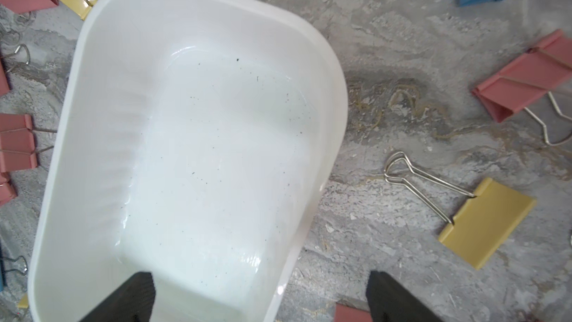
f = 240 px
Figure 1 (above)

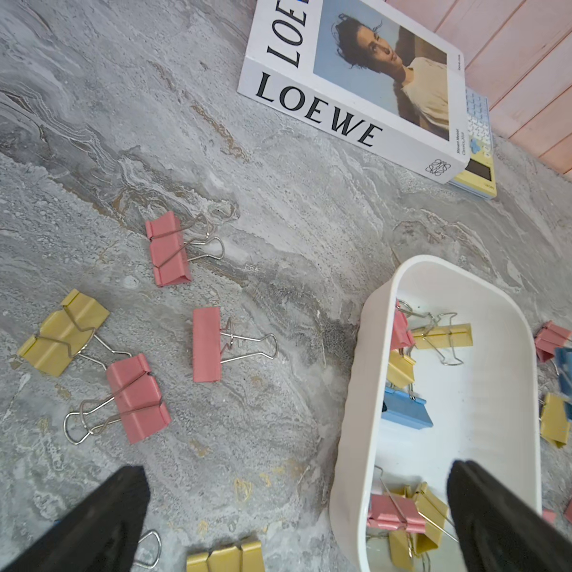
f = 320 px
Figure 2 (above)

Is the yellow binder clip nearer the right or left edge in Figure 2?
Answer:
Right
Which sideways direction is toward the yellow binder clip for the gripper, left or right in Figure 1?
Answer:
Right
